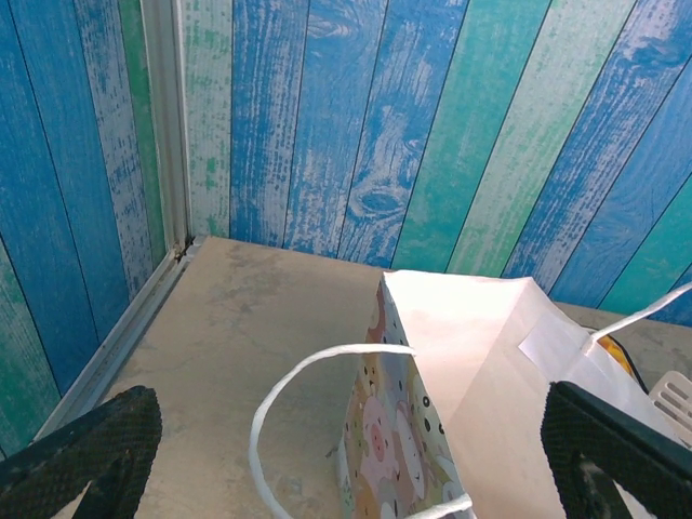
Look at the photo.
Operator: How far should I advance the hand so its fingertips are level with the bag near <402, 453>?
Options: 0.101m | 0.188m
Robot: 0.101m
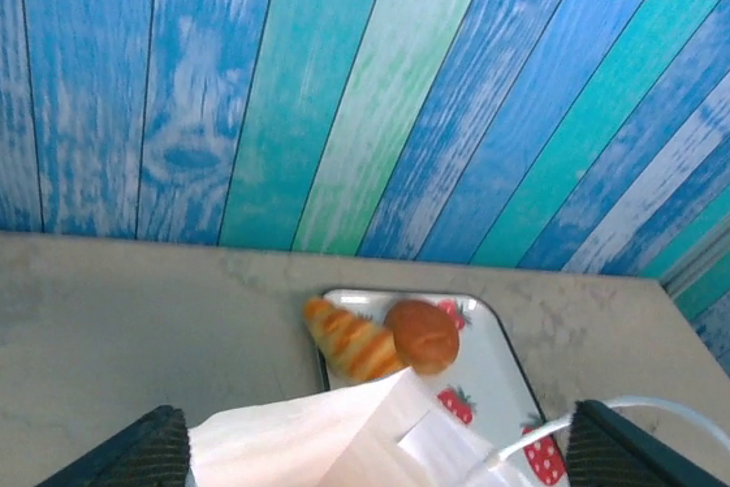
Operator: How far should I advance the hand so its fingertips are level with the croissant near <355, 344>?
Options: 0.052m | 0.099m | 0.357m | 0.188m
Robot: 0.357m
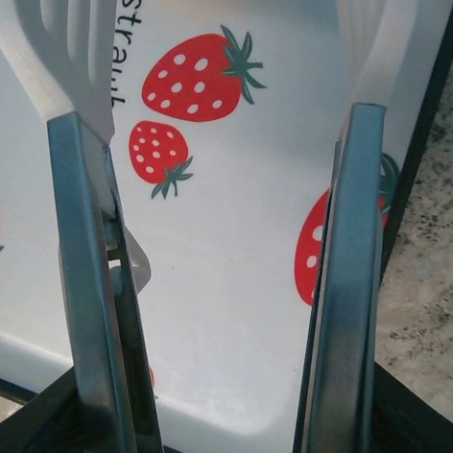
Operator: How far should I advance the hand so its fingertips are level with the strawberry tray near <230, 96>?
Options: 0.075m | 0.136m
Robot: 0.136m
